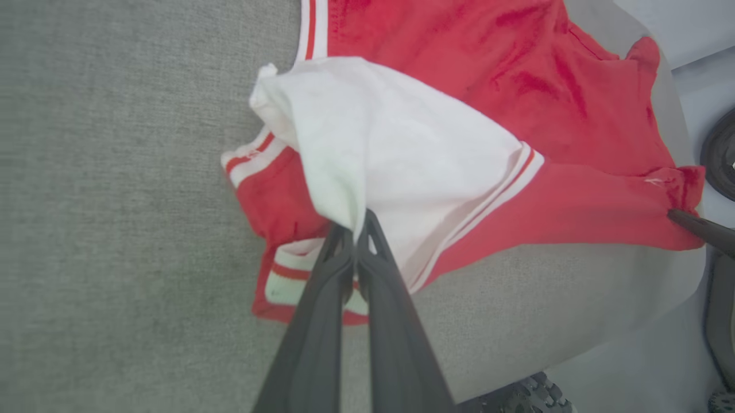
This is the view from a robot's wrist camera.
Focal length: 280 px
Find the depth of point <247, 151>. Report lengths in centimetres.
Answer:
About 14.0 cm from the camera.
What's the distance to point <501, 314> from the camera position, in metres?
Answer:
0.212 m or so.
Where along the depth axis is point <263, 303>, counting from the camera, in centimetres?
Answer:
Approximately 13.4 cm.
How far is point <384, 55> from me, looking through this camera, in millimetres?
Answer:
About 175 mm.
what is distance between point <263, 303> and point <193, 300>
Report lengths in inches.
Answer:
roughly 1.2 in
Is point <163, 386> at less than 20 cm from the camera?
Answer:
Yes.
